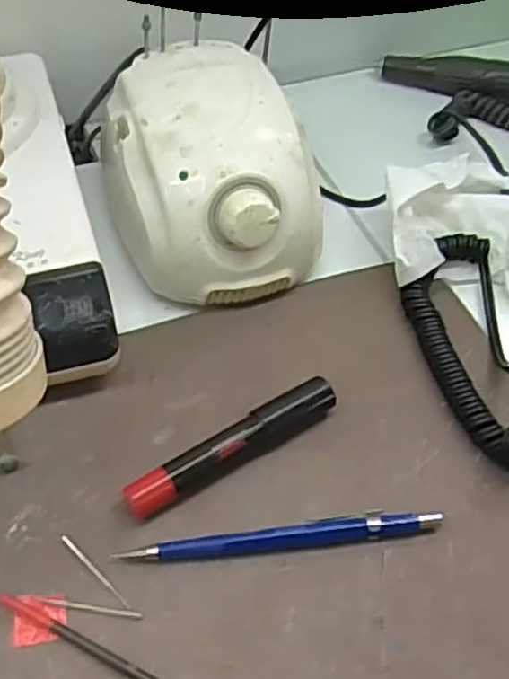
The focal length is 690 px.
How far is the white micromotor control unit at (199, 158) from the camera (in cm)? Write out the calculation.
Opposite edges: (212, 41), (212, 305)
Real size parallel to the image plane ≈ 14.6 cm
Size in pixels = 305 − 41 = 264 px
Depth = focal length × real size / size in pixels = 690 × 14.6 / 264 = 38.2 cm
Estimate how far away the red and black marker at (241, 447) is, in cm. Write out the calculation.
Opposite edges: (126, 506), (333, 387)
Real size parallel to the image plane ≈ 10.9 cm
Size in pixels = √((333 − 126)² + (506 − 387)²) = 239 px
Depth = focal length × real size / size in pixels = 690 × 10.9 / 239 = 31.5 cm
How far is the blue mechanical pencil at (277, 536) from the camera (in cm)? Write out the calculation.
Opposite edges: (124, 559), (444, 518)
Real size parallel to the image plane ≈ 13.7 cm
Size in pixels = √((444 − 124)² + (559 − 518)²) = 323 px
Depth = focal length × real size / size in pixels = 690 × 13.7 / 323 = 29.3 cm
